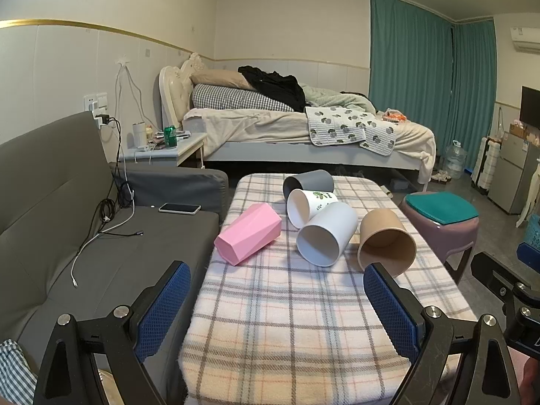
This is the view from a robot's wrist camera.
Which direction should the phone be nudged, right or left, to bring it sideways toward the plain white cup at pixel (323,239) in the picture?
right

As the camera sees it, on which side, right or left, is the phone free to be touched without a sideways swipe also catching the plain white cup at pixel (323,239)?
left

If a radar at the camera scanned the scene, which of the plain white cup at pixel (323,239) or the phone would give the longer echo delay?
the phone

